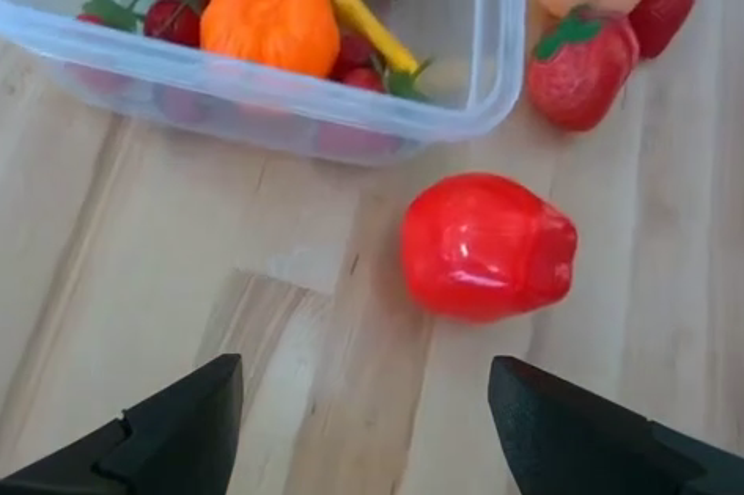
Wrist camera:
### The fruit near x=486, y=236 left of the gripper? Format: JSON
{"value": false}

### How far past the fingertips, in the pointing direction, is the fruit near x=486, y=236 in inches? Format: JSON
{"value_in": 2.8}

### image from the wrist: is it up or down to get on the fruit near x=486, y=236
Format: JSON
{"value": "up"}

